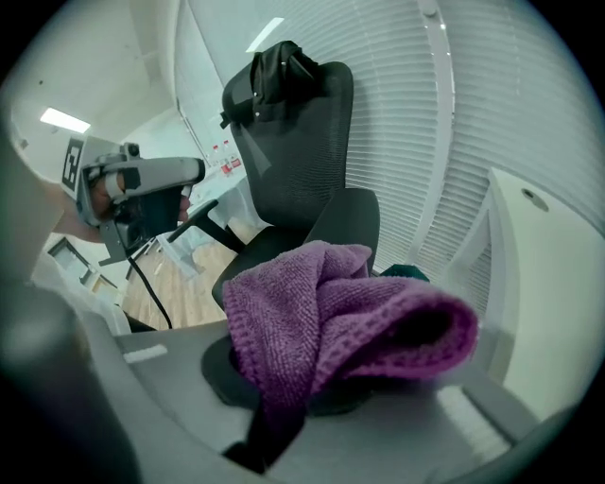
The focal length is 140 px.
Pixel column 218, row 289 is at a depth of 52.2 centimeters.
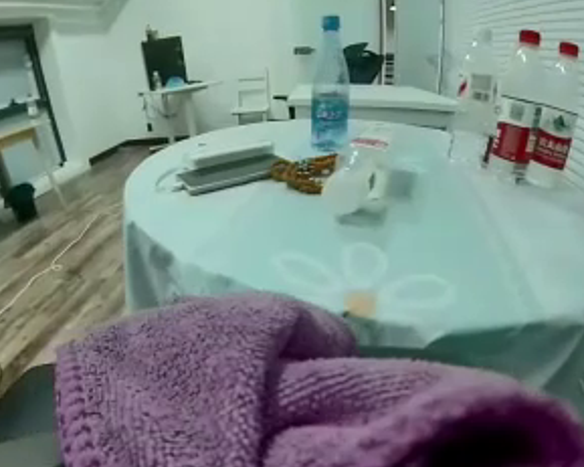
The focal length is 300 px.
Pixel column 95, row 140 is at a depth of 328.2 centimeters.
